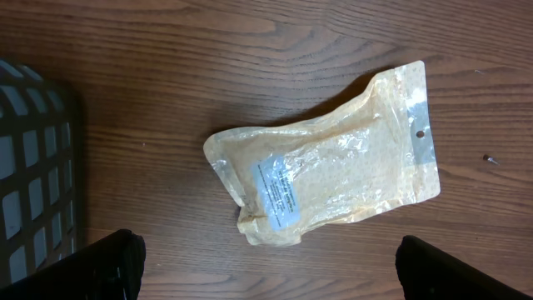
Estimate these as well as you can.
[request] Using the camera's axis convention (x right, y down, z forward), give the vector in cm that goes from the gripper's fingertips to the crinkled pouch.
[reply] (6.8, -1.6, 17.4)
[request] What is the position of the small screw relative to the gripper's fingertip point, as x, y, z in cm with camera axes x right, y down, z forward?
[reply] (26.9, -2.5, 23.1)
